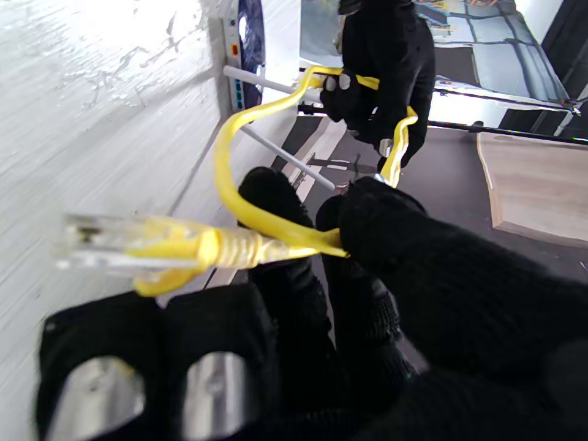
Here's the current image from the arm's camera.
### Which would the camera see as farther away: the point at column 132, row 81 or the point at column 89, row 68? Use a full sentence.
Checking the point at column 132, row 81 against the point at column 89, row 68, the farther from the camera turns out to be the point at column 132, row 81.

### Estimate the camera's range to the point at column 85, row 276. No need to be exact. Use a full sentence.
The point at column 85, row 276 appears at a camera distance of 0.32 metres.

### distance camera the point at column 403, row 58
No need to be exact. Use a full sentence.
The point at column 403, row 58 is at a depth of 0.26 metres.

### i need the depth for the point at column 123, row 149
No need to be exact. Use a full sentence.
The point at column 123, row 149 has a depth from the camera of 0.33 metres.

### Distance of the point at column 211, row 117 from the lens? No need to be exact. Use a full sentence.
The camera is separated from the point at column 211, row 117 by 0.49 metres.

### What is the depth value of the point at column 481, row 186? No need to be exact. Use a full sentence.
The picture puts the point at column 481, row 186 at a depth of 0.84 metres.

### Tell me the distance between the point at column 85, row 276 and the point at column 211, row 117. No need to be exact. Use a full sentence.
Taking depth into account, the point at column 85, row 276 and the point at column 211, row 117 are 0.27 metres apart.

